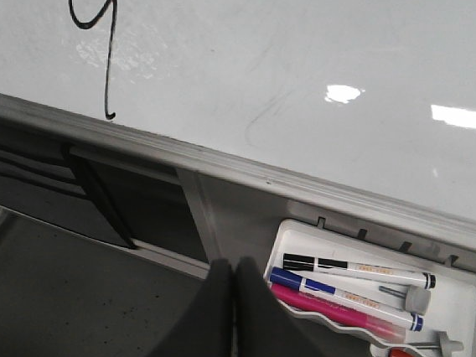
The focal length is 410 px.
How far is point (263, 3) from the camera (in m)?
0.264
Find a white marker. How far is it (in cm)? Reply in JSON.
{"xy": [293, 262], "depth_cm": 41.3}
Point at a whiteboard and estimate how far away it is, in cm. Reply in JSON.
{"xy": [360, 86], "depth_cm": 25.7}
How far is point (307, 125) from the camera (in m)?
0.274
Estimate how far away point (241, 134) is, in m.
0.292
